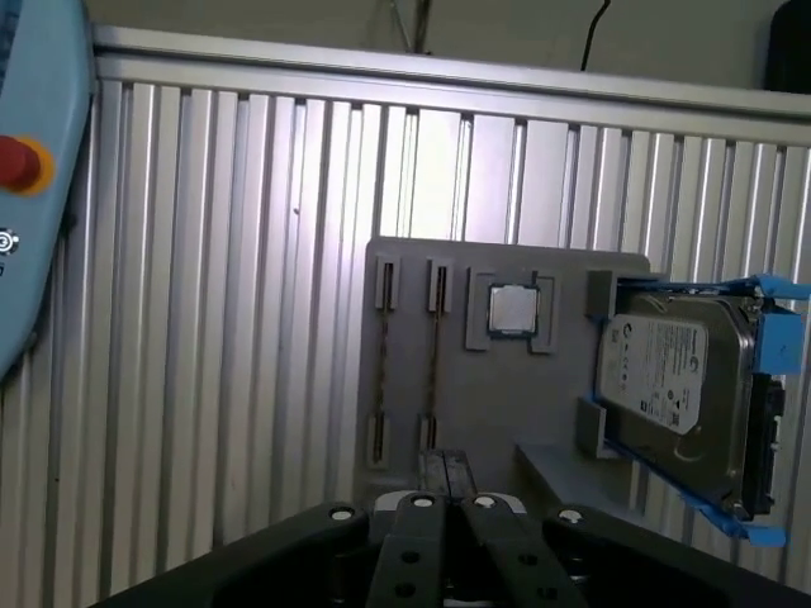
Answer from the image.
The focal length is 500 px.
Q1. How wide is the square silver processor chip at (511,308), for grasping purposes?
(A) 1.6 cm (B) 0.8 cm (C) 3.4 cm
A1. C

